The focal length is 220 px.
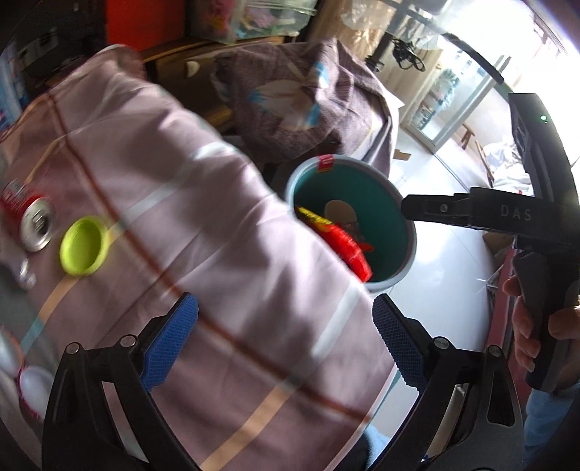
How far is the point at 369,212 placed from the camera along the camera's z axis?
423 mm

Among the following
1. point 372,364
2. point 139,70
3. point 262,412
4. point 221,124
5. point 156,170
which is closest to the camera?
point 262,412

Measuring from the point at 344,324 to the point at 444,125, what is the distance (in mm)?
1809

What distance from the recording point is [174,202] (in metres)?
0.189

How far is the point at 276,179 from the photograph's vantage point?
574mm

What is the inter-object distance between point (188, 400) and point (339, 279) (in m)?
0.165

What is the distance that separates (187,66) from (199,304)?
0.550 m

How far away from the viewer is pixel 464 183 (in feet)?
4.341

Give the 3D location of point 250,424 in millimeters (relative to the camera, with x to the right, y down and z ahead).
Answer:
(-26, 147, 126)

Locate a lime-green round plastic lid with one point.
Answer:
(83,246)

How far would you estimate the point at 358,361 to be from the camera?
6.40 inches

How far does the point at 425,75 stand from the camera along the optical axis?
829 millimetres

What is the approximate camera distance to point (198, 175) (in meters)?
0.197

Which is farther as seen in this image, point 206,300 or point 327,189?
point 327,189

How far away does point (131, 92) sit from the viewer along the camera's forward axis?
0.635 feet

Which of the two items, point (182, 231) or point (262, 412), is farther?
point (182, 231)

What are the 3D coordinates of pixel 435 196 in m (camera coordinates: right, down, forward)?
(0.096, -0.025, 0.117)

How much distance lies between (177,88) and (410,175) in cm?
122.9
